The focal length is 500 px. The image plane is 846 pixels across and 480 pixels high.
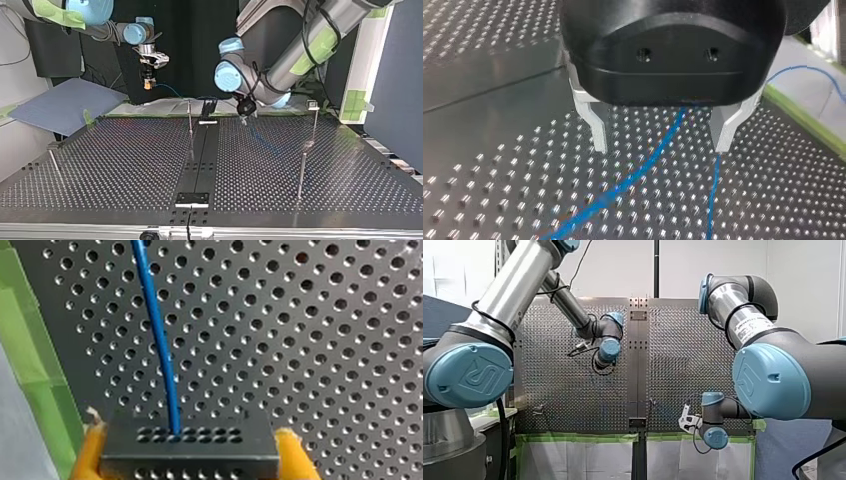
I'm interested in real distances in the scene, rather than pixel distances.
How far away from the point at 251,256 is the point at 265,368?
0.299 ft

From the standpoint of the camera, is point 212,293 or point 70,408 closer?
point 212,293

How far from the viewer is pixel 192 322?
0.374m

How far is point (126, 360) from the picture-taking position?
0.391 meters

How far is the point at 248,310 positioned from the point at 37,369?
17.8 centimetres

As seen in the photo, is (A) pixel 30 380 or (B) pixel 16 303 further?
(A) pixel 30 380

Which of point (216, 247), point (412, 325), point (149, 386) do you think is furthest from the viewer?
point (149, 386)

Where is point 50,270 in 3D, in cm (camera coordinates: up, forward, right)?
(6.5, 35.8, -11.7)

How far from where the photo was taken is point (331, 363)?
1.268ft

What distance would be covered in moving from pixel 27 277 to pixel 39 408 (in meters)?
0.118

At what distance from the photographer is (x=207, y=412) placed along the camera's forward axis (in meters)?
0.411

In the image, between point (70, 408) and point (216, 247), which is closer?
point (216, 247)

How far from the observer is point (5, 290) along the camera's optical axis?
1.202 ft

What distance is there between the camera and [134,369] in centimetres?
39.5

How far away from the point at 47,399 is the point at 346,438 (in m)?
0.253

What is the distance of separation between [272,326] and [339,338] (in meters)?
0.051

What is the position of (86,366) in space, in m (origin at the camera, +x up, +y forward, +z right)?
(-0.005, 0.395, -0.100)

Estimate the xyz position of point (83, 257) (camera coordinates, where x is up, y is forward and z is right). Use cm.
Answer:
(7.3, 35.2, -9.1)

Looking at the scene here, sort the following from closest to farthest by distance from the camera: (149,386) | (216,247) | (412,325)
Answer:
(216,247)
(412,325)
(149,386)

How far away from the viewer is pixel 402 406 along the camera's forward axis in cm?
40.2

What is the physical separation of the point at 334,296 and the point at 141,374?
0.160 meters

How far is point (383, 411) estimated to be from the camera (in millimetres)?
411

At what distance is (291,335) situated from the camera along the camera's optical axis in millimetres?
376
